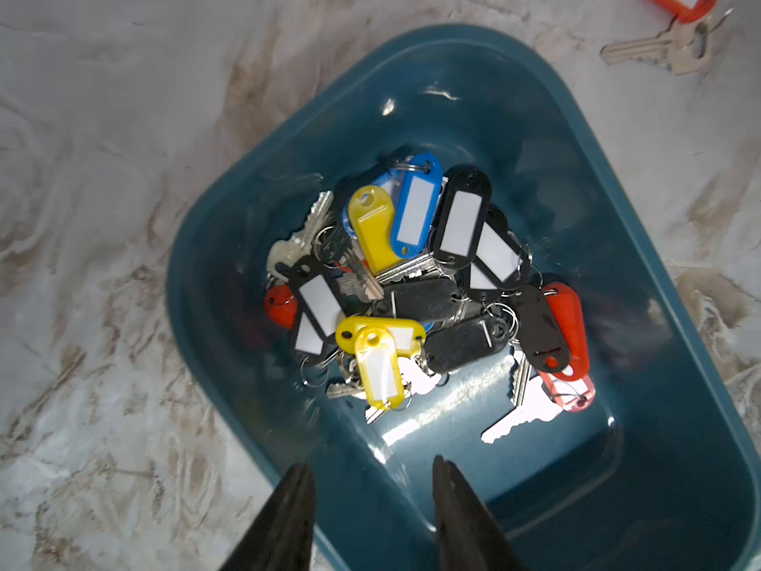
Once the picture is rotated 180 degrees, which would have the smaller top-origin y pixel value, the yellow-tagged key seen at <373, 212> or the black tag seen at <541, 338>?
the black tag
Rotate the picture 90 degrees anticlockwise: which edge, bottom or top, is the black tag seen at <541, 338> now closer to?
top
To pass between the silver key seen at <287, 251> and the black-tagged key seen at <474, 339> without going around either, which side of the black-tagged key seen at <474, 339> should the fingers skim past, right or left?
left
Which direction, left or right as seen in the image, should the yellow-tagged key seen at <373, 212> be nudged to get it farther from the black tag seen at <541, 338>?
left
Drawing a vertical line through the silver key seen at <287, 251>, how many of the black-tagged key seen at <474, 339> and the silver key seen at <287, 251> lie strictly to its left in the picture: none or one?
none
